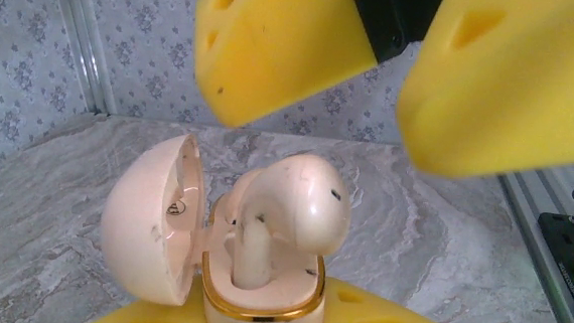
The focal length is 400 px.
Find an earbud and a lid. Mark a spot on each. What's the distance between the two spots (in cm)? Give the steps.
Earbud: at (293, 200), depth: about 5.7 cm
Lid: at (154, 210), depth: about 6.1 cm
Offset across the image: about 2.1 cm
Depth offset = 6.1 - 5.7 = 0.4 cm
Total distance = sqrt(offset across the image^2 + depth offset^2) = sqrt(2.1^2 + 0.4^2) = 2.1 cm
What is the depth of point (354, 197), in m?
0.500
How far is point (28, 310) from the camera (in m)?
0.364
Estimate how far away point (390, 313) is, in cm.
7.0
